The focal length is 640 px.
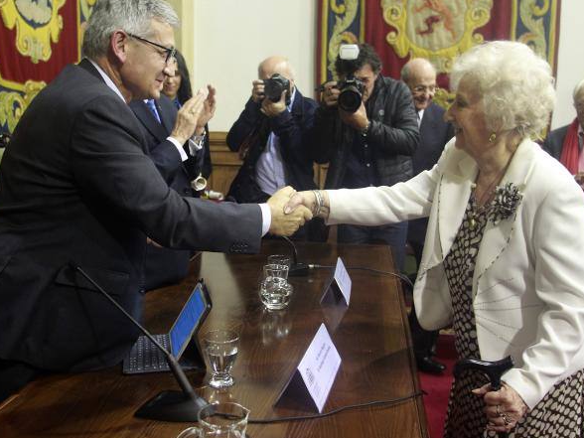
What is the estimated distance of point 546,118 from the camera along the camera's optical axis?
157cm

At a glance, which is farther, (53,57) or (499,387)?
(53,57)

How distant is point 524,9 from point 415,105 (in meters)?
1.63

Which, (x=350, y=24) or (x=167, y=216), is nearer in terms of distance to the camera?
(x=167, y=216)

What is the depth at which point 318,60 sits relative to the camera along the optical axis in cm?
474

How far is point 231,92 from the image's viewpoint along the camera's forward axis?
4866 millimetres

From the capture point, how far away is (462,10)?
4638 mm

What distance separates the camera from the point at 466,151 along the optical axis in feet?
5.42

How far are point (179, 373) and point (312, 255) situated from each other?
4.44 ft

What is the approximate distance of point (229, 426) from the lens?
96cm

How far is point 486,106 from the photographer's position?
1.54 m

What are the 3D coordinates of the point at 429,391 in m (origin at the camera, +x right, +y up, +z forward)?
(0.66, -0.82, 3.08)

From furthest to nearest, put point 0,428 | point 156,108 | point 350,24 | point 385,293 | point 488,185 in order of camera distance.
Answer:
1. point 350,24
2. point 156,108
3. point 385,293
4. point 488,185
5. point 0,428

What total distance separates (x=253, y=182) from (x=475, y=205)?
65.9 inches

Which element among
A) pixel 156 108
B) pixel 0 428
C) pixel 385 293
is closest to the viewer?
pixel 0 428

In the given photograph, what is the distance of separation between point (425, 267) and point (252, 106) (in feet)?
5.59

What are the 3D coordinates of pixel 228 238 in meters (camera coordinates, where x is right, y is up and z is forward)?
(-0.15, -0.05, 1.52)

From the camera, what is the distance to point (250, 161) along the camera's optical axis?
10.4ft

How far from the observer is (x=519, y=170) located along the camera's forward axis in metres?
1.49

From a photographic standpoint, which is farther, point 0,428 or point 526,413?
point 526,413

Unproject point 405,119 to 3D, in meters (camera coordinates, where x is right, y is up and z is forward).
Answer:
(0.54, 0.47, 3.07)

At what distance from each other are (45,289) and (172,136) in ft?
3.68

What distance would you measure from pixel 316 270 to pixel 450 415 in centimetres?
70
